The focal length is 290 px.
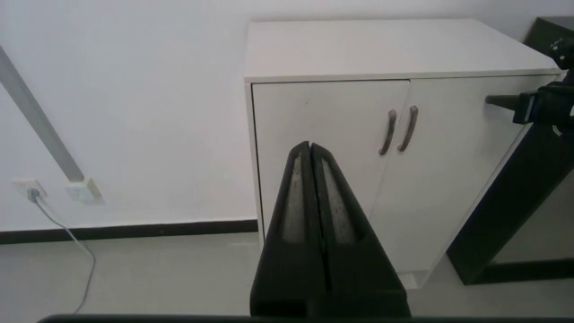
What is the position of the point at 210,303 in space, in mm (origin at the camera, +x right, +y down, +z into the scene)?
(-226, 411, 873)

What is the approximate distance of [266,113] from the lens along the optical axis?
42.6cm

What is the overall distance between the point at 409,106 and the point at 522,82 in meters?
0.17

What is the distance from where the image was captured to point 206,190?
90.1cm

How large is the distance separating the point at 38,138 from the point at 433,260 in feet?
3.51

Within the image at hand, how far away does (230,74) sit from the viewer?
2.152 ft

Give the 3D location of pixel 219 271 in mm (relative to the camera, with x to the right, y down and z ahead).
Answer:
(-214, 339, 943)

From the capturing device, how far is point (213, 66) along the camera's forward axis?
2.113 feet

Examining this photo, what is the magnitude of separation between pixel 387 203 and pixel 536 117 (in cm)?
28.6

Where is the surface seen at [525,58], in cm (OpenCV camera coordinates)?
(37.2, -16.7, 45.0)

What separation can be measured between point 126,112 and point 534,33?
946mm

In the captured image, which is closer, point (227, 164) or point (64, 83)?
point (64, 83)

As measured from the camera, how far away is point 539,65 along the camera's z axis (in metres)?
0.43

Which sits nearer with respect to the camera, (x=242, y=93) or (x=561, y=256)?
(x=242, y=93)

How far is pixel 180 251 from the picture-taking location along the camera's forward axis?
988 millimetres

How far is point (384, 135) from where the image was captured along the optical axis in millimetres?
476

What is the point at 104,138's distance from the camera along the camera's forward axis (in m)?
0.75

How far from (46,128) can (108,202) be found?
0.947 ft

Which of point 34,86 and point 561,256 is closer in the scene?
point 34,86

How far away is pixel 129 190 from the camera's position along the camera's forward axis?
0.88 meters

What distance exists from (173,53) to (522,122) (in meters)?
0.63
